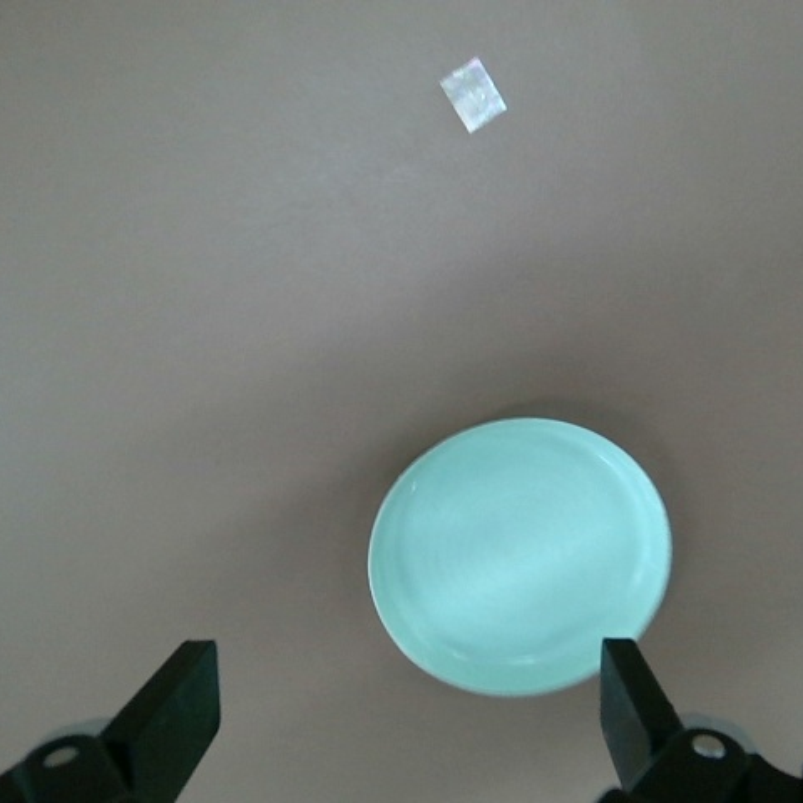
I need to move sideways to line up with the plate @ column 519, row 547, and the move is 5 centimeters right.
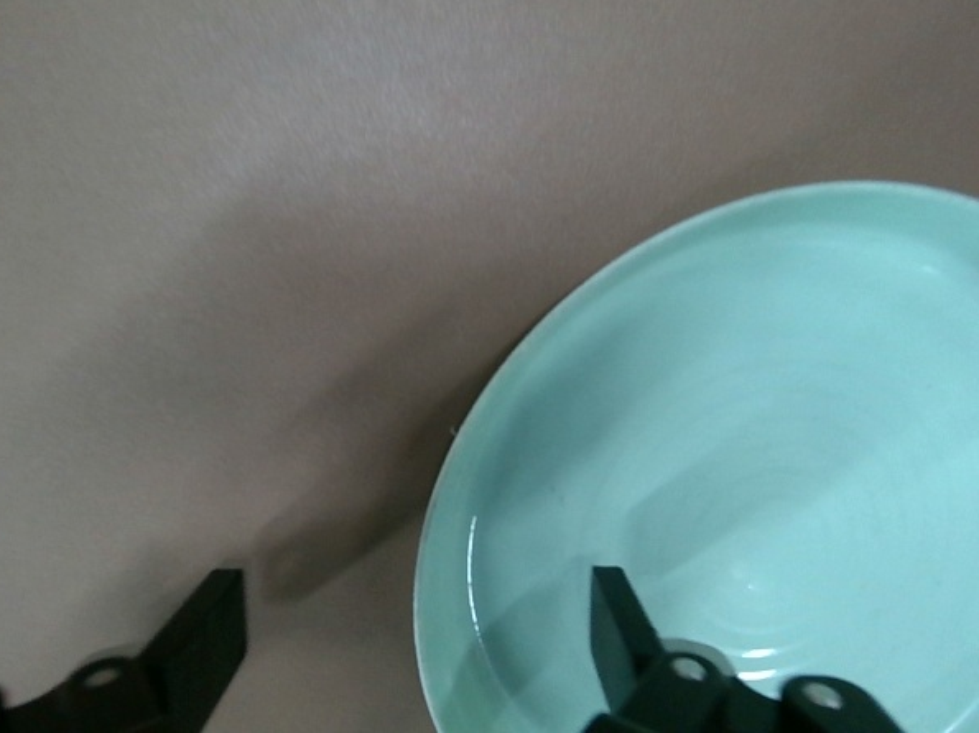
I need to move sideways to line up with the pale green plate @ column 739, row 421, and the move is 8 centimeters right.
